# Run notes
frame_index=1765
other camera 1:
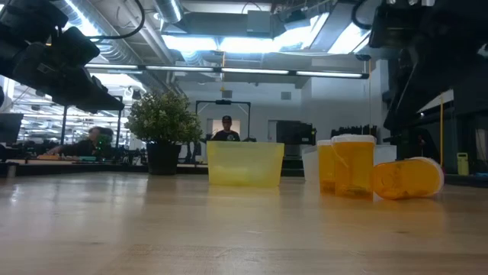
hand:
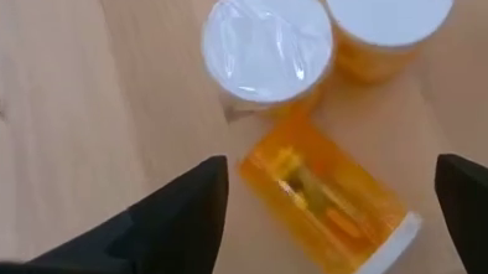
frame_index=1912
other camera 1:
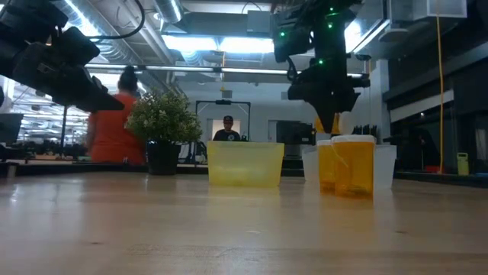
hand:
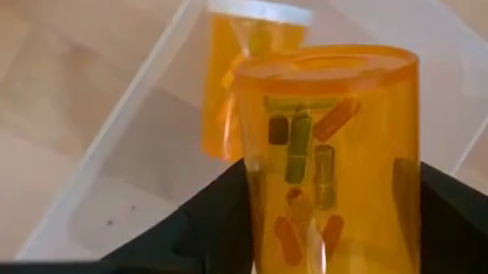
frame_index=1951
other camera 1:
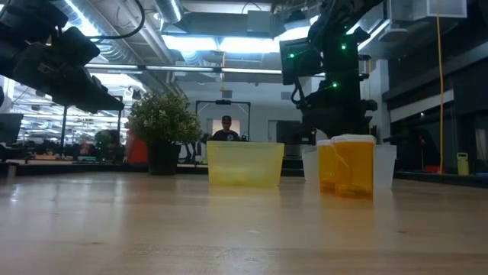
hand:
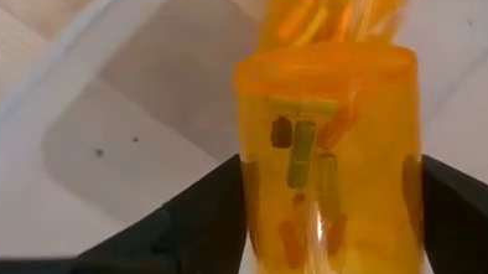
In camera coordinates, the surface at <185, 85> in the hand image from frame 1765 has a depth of 0.21 m.
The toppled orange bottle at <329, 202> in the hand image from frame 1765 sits 0.16 m from the camera.
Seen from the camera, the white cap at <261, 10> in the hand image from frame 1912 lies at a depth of 0.18 m.
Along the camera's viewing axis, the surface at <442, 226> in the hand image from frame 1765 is 0.18 m out.
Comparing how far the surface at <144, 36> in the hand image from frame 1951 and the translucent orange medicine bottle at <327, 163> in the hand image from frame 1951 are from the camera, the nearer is the translucent orange medicine bottle at <327, 163> in the hand image from frame 1951.
